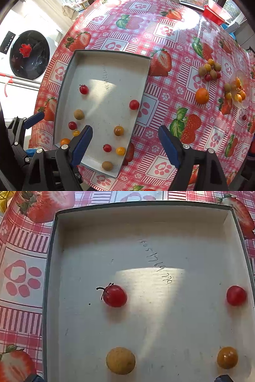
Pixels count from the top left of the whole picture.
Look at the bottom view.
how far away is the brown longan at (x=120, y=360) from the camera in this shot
18.2 cm
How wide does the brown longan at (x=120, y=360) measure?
2.8 cm
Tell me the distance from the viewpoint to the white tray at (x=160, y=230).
22.5 cm
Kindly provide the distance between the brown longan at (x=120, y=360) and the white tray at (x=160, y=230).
15.5 cm
